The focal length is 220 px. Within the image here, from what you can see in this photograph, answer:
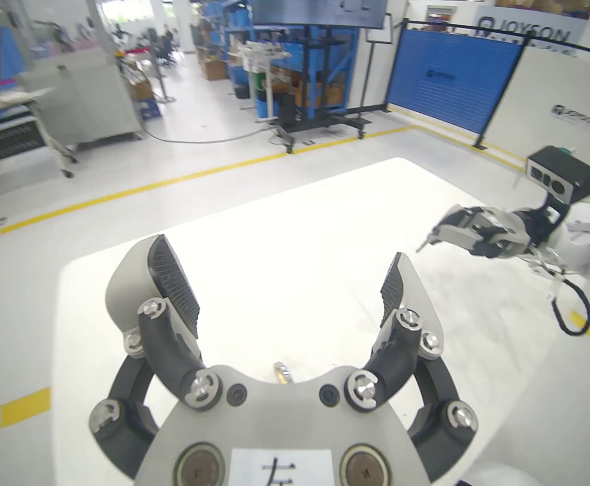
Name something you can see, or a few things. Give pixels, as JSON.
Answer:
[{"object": "key", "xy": [422, 246]}]

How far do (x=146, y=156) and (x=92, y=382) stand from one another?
8.121ft

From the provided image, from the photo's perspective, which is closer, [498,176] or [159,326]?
[159,326]

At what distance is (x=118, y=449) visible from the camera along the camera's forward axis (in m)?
0.055

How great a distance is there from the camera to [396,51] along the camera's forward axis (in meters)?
2.643

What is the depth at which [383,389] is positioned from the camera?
6.3 cm

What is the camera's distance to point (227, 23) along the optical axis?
382.8 centimetres

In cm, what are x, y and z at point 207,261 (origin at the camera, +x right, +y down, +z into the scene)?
(-15.7, 3.5, 43.1)

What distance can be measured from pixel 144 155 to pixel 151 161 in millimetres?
181

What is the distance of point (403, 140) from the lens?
2.456 metres

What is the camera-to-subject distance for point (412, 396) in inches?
11.39

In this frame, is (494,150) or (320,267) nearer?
(320,267)

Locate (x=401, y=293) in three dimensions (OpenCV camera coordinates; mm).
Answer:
(52, 23, 98)

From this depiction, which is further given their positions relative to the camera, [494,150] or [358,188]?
[494,150]

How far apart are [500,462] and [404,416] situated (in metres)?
0.142

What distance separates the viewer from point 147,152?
2.241m

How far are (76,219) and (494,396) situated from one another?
224.6 centimetres

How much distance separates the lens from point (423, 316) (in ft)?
0.293
